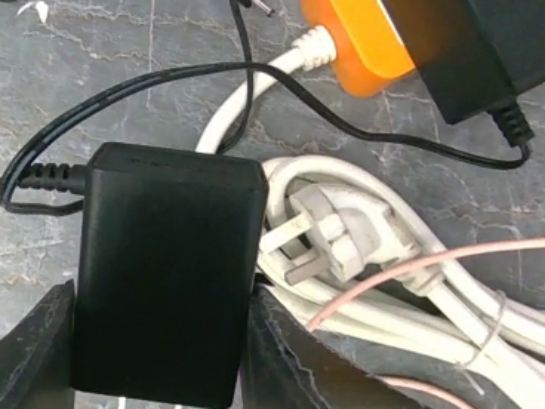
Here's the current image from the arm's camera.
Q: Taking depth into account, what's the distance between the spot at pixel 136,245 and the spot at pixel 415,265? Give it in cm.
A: 12.2
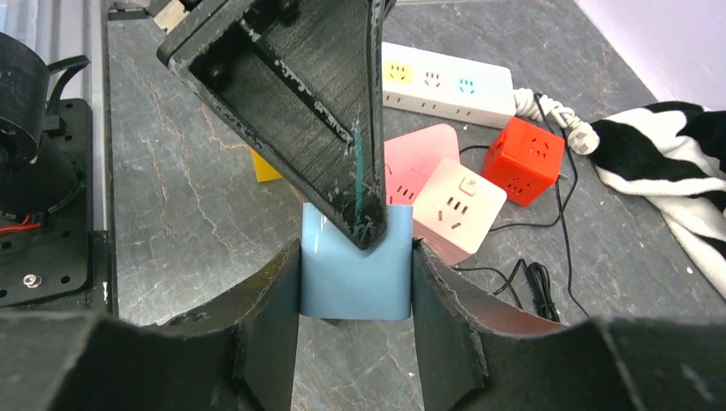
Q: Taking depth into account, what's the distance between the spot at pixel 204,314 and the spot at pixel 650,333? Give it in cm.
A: 7.4
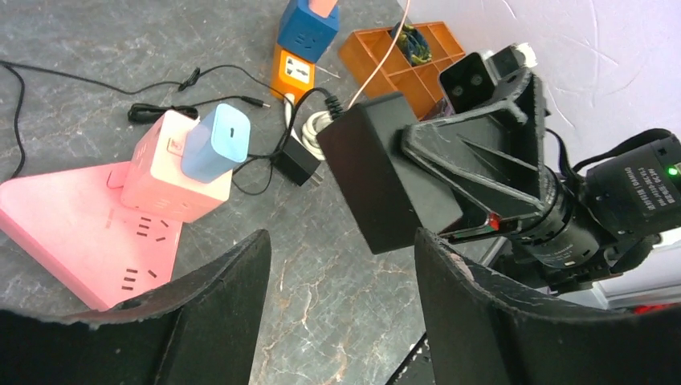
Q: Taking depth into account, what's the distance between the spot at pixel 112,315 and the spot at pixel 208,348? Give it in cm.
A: 2.6
